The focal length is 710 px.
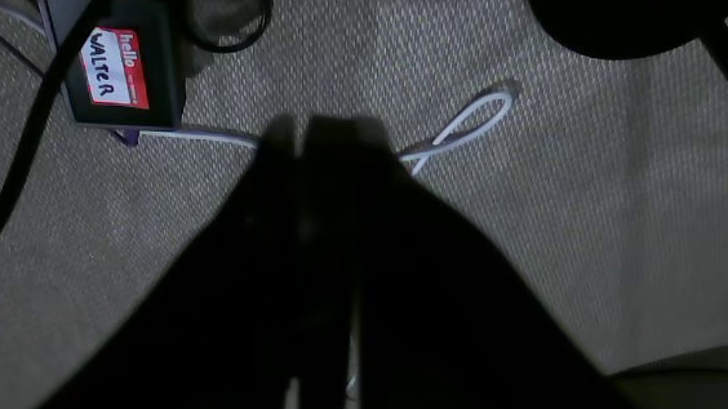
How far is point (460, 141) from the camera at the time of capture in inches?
28.44

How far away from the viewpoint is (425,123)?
2.308ft

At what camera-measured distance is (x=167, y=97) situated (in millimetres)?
600

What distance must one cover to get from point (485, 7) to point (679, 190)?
0.33 m

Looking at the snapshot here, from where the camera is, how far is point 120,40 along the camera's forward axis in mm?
563

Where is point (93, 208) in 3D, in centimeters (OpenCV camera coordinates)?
(-29.1, 0.4, 75.1)

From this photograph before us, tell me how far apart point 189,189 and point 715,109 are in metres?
0.54

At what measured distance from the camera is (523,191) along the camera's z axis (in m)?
0.78

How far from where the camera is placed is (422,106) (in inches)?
27.08

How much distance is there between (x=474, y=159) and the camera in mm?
740

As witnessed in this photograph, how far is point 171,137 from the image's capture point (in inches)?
27.34

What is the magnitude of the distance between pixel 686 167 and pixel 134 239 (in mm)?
606

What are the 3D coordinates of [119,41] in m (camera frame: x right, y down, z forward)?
(-0.196, -0.129, 0.563)

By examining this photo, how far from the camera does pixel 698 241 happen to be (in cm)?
85.4

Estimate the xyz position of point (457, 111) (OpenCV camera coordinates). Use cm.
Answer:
(9.0, -9.0, 69.6)

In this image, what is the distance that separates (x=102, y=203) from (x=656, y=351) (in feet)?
2.55

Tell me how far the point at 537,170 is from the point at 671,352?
0.45 m

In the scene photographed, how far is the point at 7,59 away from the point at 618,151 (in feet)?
1.97
